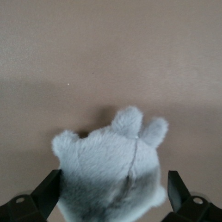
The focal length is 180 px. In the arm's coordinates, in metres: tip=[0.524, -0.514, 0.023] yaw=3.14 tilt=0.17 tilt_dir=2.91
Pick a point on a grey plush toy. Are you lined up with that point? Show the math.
Grey plush toy: at (110, 177)
Going straight down, the gripper lands at: (115, 180)
Error right in the image ≈ -0.006 m
Error up in the image ≈ 0.019 m
Image right, in the arm's axes = (cos(yaw), sin(yaw)) = (cos(3.14), sin(3.14)) = (-1.000, 0.002)
Image up, in the arm's axes = (-sin(yaw), cos(yaw)) = (-0.002, -1.000)
Move = error right * image right + error up * image up = -0.006 * (-1.000, 0.002) + 0.019 * (-0.002, -1.000) = (0.006, -0.019) m
Target = tip + move = (0.524, -0.514) + (0.006, -0.019) = (0.530, -0.533) m
Distance to move = sqrt(0.006^2 + (-0.019)^2) = 0.01992 m
Lined up (within 0.02 m)? 0.01992 < 0.02, so yes
